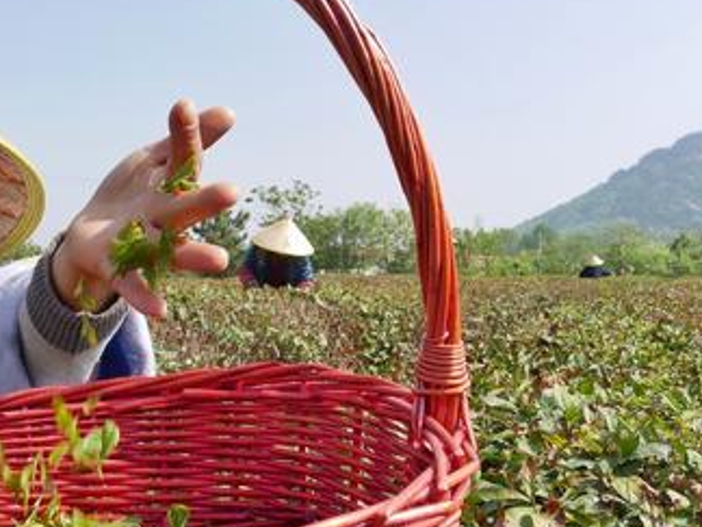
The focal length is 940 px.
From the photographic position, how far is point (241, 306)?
598 cm

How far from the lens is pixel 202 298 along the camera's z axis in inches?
265

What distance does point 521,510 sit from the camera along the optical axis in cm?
134

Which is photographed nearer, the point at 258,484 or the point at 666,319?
the point at 258,484

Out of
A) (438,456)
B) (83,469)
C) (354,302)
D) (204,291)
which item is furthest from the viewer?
(204,291)

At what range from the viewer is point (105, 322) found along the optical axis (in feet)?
4.98

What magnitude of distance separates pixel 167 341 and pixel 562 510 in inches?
128

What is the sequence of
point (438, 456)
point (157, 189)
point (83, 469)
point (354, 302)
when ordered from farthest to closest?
point (354, 302) > point (83, 469) > point (157, 189) > point (438, 456)

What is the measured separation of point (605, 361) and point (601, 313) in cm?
349

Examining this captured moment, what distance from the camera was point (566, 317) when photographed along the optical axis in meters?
5.98

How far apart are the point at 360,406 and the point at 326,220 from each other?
2237 inches

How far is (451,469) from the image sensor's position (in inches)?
42.9

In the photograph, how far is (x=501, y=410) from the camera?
2036 millimetres

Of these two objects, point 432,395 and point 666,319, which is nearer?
point 432,395

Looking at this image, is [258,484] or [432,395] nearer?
[432,395]

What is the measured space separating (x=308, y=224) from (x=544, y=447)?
176 feet

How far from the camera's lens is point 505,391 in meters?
2.19

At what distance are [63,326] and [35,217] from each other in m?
0.61

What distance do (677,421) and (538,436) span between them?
2.30 ft

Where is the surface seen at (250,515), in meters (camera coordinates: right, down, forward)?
(-0.17, 0.41, 1.55)

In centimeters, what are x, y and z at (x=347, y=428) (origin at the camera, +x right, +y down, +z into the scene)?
(-1, 25, 144)

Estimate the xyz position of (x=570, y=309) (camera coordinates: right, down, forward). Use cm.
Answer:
(159, 33, 715)

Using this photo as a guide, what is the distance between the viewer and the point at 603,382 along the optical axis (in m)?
3.52
